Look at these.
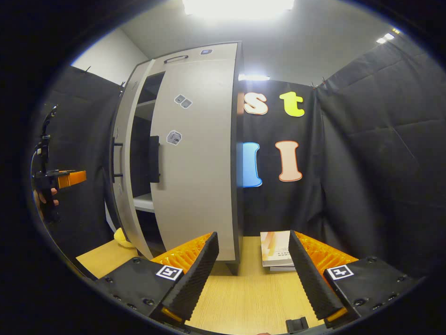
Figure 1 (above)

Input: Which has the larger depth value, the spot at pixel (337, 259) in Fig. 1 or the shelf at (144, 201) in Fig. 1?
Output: shelf at (144, 201) in Fig. 1
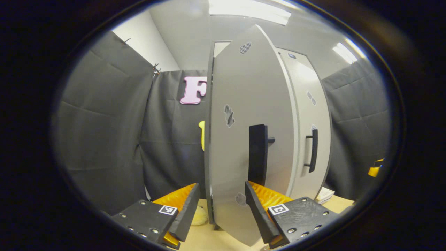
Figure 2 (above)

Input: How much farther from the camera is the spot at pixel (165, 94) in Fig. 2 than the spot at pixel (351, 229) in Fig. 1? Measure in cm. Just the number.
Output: 35.0
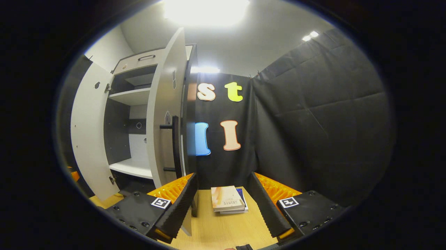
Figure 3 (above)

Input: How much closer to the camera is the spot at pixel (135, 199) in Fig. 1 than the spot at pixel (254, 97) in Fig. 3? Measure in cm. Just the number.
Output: 53.2
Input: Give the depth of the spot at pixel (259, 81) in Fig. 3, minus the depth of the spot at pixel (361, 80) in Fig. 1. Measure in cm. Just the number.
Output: 66.1
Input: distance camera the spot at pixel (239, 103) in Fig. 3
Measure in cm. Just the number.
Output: 115.9
